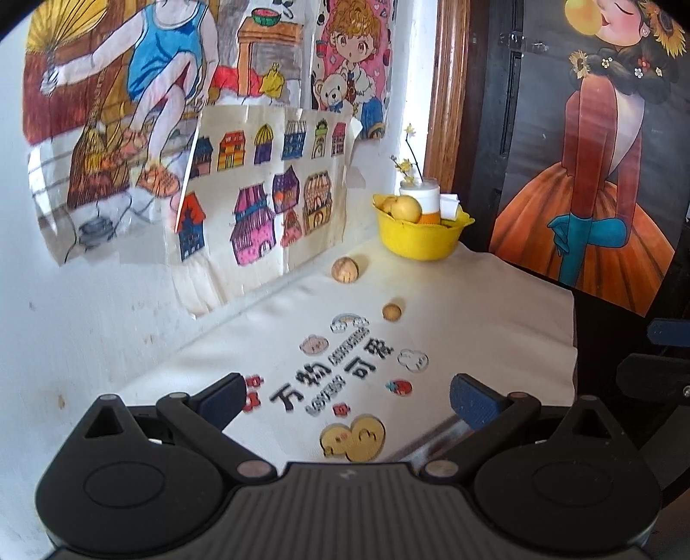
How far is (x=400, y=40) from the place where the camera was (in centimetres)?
52.6

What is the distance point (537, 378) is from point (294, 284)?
1.369 ft

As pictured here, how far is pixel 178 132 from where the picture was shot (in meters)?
0.276

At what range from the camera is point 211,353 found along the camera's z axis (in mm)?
390

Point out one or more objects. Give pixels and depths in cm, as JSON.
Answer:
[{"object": "walnut", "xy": [345, 269], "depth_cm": 54.9}, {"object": "worktop", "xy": [496, 302], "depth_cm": 54.6}]

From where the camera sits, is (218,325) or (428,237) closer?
(218,325)

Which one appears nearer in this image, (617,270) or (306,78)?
(306,78)

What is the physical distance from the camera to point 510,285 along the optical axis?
601 millimetres

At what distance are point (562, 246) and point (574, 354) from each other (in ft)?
1.668

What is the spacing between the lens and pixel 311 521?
0.045 m

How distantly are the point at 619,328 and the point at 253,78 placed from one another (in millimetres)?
1135

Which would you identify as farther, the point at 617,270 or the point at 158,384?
the point at 617,270

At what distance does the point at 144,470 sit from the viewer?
5.1 centimetres

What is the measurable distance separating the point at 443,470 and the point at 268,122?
0.426 meters

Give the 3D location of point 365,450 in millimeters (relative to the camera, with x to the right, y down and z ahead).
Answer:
(18, 152, 298)

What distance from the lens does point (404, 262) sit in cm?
64.2

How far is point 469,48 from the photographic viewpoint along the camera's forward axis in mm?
520

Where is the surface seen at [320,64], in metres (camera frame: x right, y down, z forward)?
(-0.043, -0.366, 0.398)
